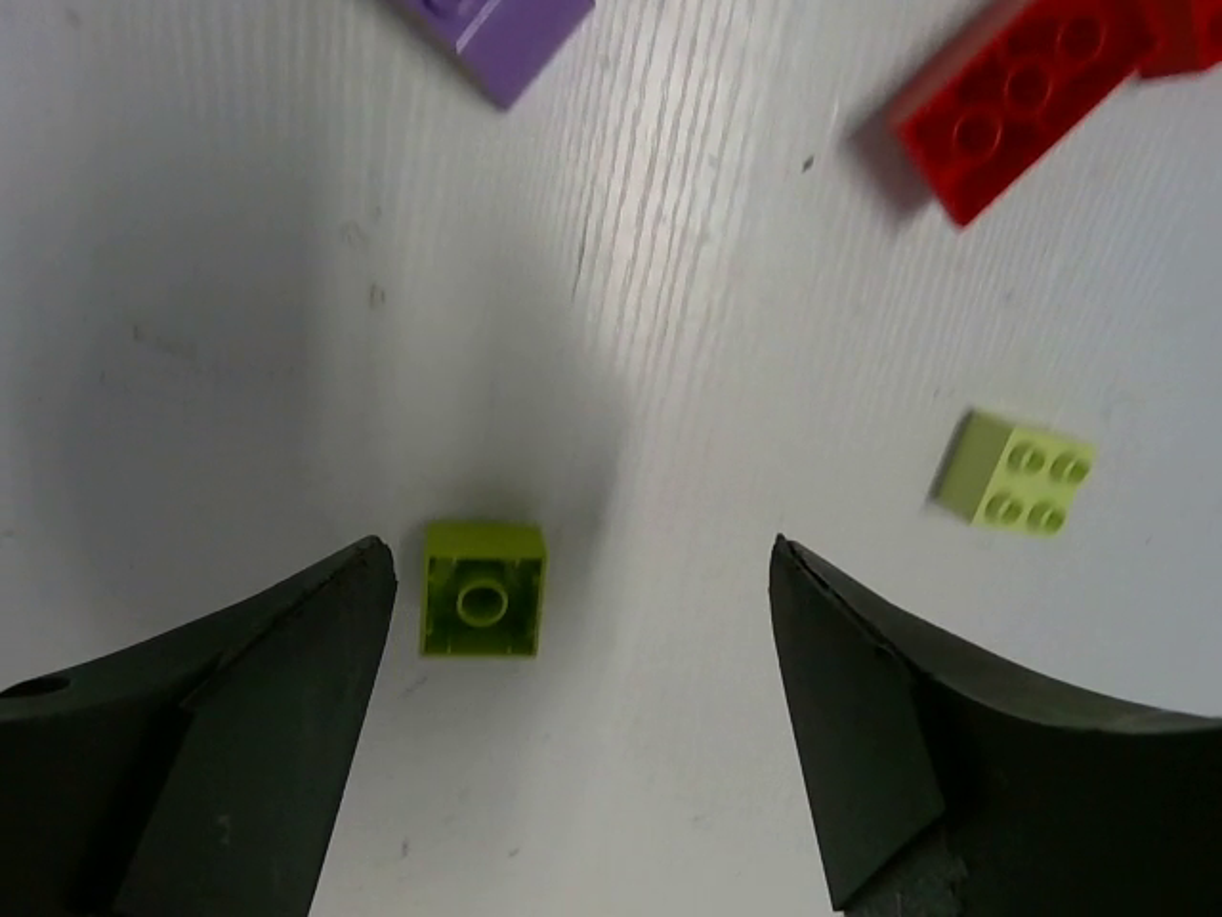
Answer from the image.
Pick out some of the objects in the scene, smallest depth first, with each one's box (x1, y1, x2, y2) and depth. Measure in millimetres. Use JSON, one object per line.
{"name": "red toy block", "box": [892, 0, 1157, 225], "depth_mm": 177}
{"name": "green toy block", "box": [420, 522, 546, 657], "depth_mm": 206}
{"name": "green toy block", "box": [936, 411, 1094, 537], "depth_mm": 219}

